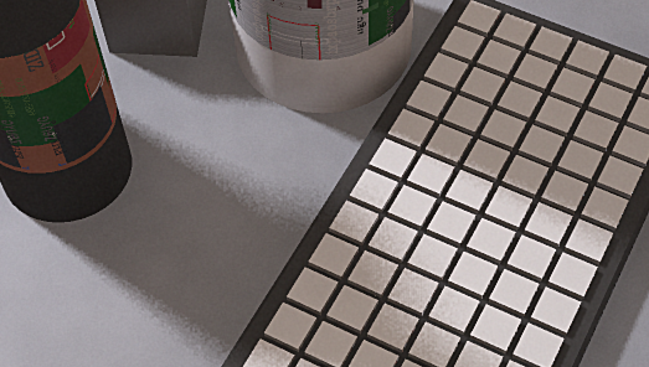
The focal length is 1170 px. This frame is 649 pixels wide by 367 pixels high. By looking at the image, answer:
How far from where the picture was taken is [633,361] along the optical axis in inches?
19.21

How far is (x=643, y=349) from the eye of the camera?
491 millimetres

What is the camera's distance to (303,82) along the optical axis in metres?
0.547

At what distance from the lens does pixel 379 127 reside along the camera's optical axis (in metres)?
0.542

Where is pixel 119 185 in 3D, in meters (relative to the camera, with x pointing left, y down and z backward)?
(0.093, 0.001, -0.539)

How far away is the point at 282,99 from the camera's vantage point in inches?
22.21

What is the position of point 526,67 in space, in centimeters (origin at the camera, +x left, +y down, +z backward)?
(-9.6, -5.5, -55.5)

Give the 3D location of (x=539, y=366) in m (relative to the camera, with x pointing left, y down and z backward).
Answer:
(-0.087, 0.074, -0.470)

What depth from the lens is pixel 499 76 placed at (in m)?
0.557

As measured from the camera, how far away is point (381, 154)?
53.0cm

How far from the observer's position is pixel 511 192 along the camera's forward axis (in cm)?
51.6

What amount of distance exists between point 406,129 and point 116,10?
15.0 centimetres

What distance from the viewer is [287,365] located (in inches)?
18.64
